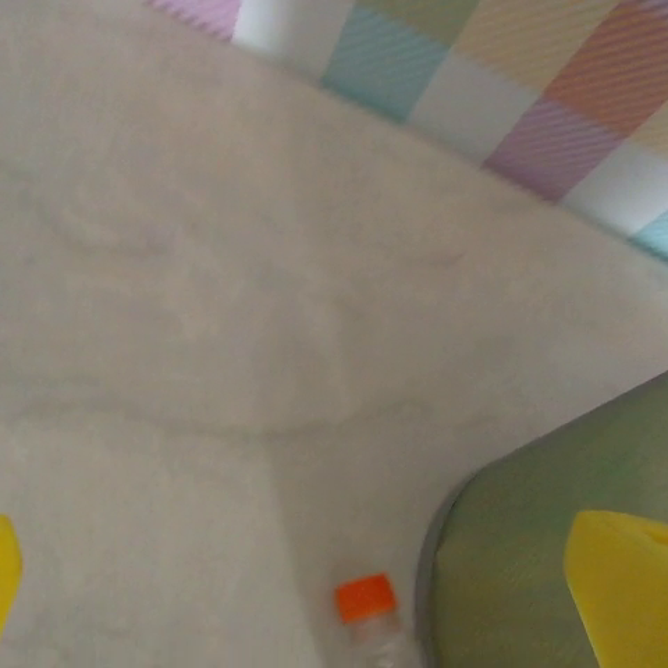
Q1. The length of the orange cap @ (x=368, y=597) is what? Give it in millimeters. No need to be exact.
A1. 30 millimetres

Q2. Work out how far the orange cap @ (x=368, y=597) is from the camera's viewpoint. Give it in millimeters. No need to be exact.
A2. 278 millimetres

